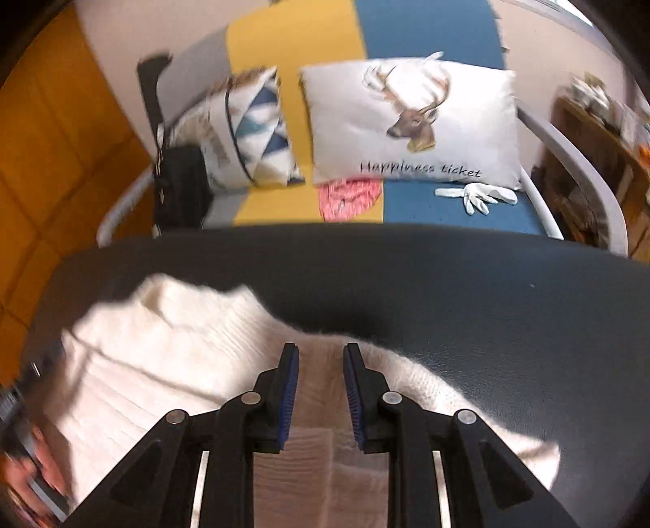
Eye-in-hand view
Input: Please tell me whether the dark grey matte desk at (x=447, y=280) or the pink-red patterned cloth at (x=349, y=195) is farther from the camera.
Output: the pink-red patterned cloth
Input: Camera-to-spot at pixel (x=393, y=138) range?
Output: 44.3 centimeters
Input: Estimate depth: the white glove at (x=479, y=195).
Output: 41.0 centimeters
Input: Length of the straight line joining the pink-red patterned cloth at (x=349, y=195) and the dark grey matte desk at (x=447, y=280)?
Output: 41.2 centimeters
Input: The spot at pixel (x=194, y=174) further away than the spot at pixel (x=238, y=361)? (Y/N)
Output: Y
